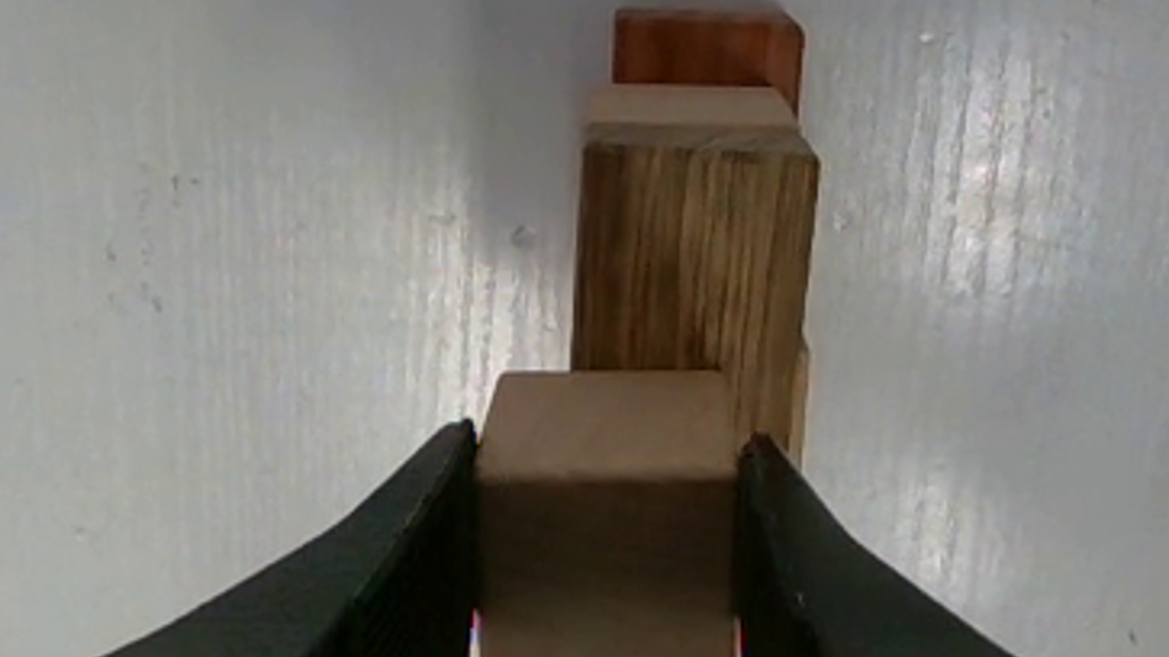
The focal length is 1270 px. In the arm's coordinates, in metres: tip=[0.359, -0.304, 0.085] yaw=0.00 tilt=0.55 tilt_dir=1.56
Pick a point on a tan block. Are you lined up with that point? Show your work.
Tan block: pixel (607, 565)
Spot straight below the gripper: (608, 450)
Gap right in the picture ≈ 0.001 m
Gap up in the picture ≈ -0.008 m
Picture right, in the arm's axes = (cos(yaw), sin(yaw)) = (cos(0.00), sin(0.00)) = (1.000, 0.000)
Picture up, in the arm's axes = (-sin(yaw), cos(yaw)) = (0.000, 1.000)
Move = gap right · picture right + gap up · picture up = 0.001 · (1.000, 0.000) + (-0.008) · (0.000, 1.000) = (0.001, -0.008) m
Target = tip + move = (0.359, -0.304) + (0.001, -0.008) = (0.360, -0.312) m
Distance to move = √(0.001² + (-0.008)²) = 0.008 m
Lined up (within 0.02 m)? 0.008 < 0.02, so yes
